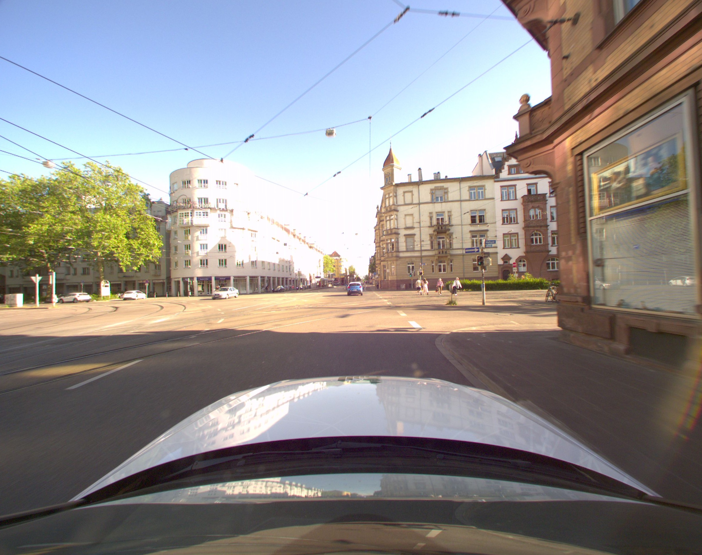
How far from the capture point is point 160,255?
4507cm

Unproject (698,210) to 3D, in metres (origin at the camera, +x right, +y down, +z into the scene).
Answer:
(4.56, -0.86, 3.49)

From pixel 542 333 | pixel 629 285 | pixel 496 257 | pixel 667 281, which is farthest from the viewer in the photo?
pixel 496 257

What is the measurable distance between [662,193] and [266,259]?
58.0 meters

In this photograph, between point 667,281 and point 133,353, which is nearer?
point 667,281

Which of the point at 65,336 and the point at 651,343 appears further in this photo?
the point at 65,336

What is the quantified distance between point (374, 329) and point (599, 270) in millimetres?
5618

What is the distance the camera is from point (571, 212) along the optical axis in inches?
220

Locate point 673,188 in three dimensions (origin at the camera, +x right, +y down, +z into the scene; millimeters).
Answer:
(4614, -1252, 3809)

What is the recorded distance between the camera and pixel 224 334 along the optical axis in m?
8.17

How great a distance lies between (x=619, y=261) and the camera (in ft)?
16.1

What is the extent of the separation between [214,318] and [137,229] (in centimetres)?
5113

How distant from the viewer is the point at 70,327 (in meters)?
11.0

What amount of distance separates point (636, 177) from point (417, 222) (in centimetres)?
4073

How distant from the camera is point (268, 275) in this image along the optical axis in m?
57.8

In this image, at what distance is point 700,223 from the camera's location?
346 centimetres

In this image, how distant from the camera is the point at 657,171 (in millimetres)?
4013

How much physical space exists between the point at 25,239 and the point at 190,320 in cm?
5438

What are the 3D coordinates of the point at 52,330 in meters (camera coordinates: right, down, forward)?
(-11.99, 2.12, 10.38)

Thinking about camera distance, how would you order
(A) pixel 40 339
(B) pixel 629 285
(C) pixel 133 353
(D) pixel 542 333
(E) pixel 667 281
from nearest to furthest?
1. (E) pixel 667 281
2. (B) pixel 629 285
3. (C) pixel 133 353
4. (D) pixel 542 333
5. (A) pixel 40 339

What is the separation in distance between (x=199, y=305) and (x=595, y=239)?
25.8m

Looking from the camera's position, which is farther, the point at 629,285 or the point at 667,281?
the point at 629,285

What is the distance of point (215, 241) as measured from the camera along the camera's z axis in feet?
156
